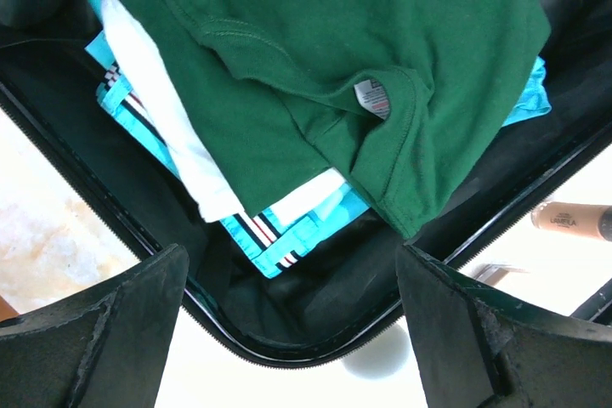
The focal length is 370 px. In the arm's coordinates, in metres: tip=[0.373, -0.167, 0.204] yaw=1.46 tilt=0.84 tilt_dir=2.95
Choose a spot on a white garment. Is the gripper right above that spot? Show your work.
White garment: at (170, 127)
Going straight down, the gripper lands at: (275, 225)
Gap right in the image ~ -0.071 m
Gap up in the image ~ 0.068 m
Image right, in the arm's axes = (cos(yaw), sin(yaw)) = (cos(1.46), sin(1.46)) = (0.111, 0.994)
Image up, in the arm's axes = (-sin(yaw), cos(yaw)) = (-0.994, 0.111)
Move = gap right * image right + gap up * image up = -0.071 * (0.111, 0.994) + 0.068 * (-0.994, 0.111) = (-0.075, -0.063) m
Target = tip + move = (0.373, -0.167) + (-0.075, -0.063) = (0.298, -0.230) m
Length of the move = sqrt((-0.075)**2 + (-0.063)**2) = 0.098 m
Lined up (within 0.02 m)? 0.098 >= 0.02, so no
